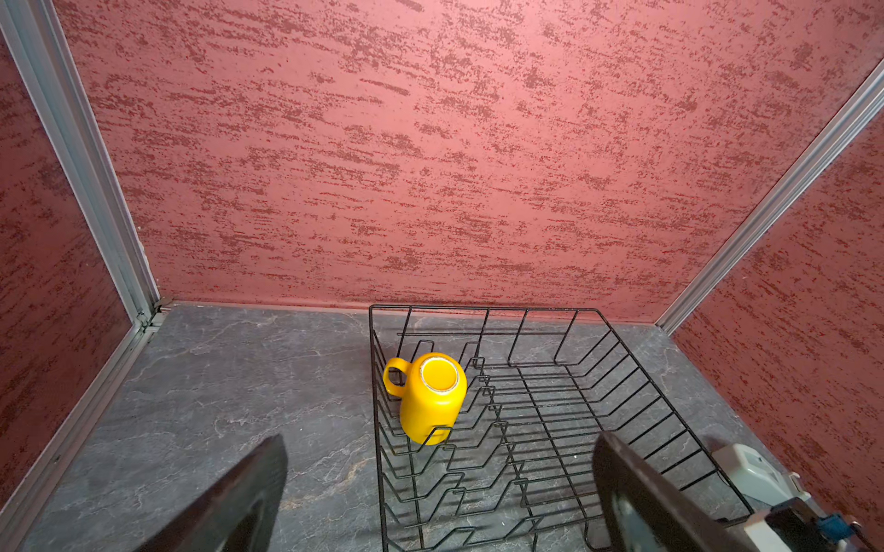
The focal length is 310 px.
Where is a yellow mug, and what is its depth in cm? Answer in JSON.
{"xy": [431, 393], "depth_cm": 38.0}
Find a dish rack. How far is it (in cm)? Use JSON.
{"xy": [437, 484], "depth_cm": 39.1}
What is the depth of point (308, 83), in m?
0.398
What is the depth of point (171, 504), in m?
0.341
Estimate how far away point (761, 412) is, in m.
0.681
